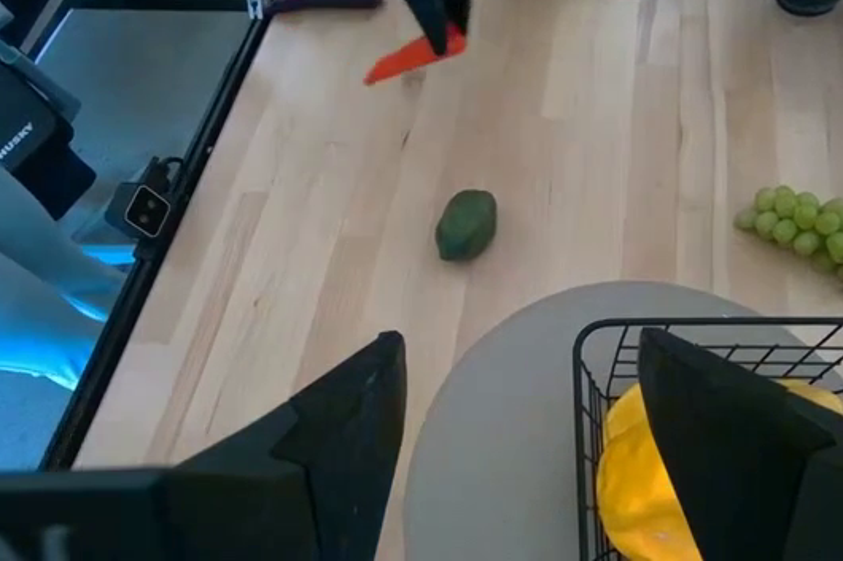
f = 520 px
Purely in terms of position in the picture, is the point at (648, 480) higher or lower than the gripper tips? Lower
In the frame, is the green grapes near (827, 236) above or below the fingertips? Above
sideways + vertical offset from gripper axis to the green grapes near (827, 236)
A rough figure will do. Right: 29 cm and down: 7 cm
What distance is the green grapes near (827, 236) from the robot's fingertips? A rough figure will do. About 43 cm
